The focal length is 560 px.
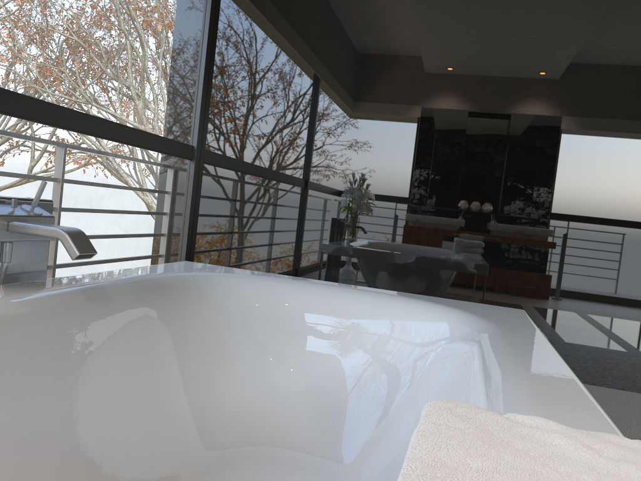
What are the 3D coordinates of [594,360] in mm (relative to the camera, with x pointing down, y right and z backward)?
(676, 1479, -2991)

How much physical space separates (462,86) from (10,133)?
12.5 feet

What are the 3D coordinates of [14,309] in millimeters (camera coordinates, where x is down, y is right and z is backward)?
(161, -658, -1195)

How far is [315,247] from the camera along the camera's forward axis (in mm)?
3354

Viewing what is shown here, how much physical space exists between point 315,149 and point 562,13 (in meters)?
1.54

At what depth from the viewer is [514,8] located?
306cm

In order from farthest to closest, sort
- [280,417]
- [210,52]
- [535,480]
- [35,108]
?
[210,52] > [35,108] > [280,417] > [535,480]

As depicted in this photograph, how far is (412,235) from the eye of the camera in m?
3.21

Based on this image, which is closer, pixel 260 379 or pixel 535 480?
pixel 535 480

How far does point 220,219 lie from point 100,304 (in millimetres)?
2065

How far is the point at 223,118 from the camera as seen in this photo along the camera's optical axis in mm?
3485

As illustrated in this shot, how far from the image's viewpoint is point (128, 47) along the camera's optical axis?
11859 millimetres

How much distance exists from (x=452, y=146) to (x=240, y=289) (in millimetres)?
1721

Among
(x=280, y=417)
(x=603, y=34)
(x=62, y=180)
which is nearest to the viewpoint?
(x=280, y=417)

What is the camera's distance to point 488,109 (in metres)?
3.10

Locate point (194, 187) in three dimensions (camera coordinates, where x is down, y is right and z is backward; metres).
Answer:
(-0.30, -0.79, -3.51)

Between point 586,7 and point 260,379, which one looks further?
point 586,7

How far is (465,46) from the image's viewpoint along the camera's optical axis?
3127 millimetres

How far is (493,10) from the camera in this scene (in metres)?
3.09

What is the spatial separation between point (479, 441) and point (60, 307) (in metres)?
1.20

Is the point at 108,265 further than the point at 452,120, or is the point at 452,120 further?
the point at 108,265

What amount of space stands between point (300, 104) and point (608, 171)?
69.6 inches

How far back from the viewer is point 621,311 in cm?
296
